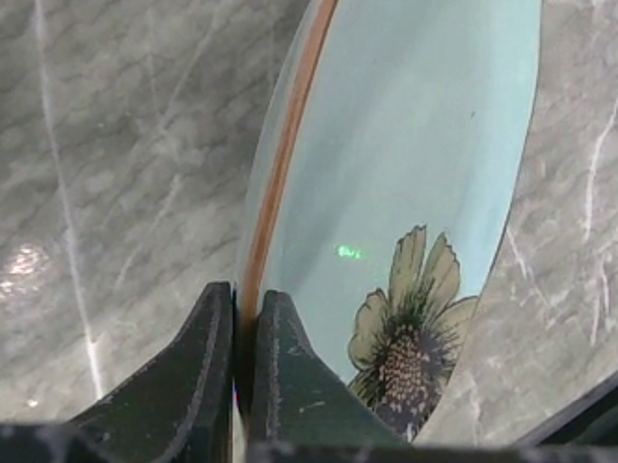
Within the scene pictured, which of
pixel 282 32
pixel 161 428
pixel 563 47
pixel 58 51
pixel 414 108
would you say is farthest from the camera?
pixel 563 47

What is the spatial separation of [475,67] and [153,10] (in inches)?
4.07

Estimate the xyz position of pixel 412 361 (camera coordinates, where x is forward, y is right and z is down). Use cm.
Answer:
(22.7, 3.2, 4.0)

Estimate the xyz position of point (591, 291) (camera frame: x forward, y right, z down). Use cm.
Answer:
(33.8, 12.9, 2.7)

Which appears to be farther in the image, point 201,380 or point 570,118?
point 570,118

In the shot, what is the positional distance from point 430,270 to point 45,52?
13.7cm

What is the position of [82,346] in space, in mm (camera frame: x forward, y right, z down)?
(257, -80, 41)

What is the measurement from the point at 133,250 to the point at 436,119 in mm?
115

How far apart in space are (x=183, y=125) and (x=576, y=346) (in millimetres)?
215

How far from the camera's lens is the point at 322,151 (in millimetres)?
172

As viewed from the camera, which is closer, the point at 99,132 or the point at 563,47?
the point at 99,132

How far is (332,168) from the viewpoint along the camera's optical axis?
177 mm

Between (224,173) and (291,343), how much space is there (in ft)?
0.505

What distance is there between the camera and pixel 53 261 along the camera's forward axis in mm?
244

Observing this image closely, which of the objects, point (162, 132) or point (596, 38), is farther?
point (596, 38)

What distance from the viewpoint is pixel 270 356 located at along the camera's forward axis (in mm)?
104

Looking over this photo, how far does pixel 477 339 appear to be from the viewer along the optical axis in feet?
1.055

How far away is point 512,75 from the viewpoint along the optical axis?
8.58 inches

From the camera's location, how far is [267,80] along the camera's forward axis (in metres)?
0.253

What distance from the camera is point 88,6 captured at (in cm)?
22.4

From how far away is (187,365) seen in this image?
0.100 m

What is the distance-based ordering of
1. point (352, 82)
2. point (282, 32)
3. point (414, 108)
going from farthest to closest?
point (282, 32)
point (414, 108)
point (352, 82)
